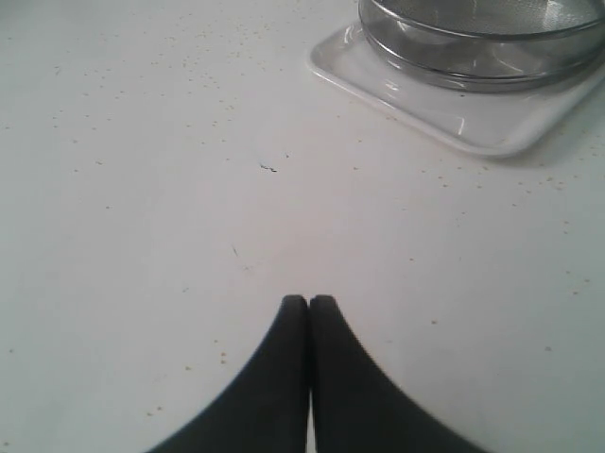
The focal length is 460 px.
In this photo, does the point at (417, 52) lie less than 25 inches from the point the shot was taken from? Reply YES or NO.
YES.
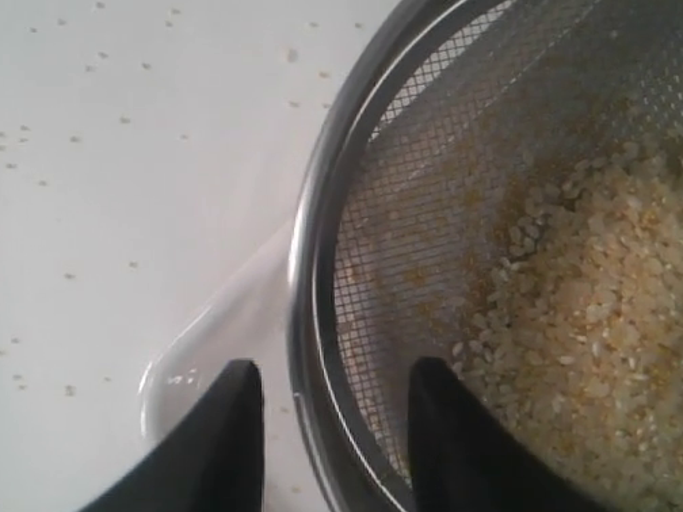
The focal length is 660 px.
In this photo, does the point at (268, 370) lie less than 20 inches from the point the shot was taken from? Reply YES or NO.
YES.
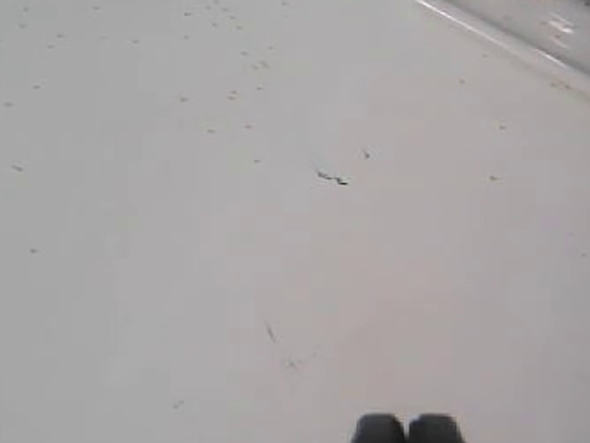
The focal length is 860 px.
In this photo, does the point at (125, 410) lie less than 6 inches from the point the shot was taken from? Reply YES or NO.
NO.
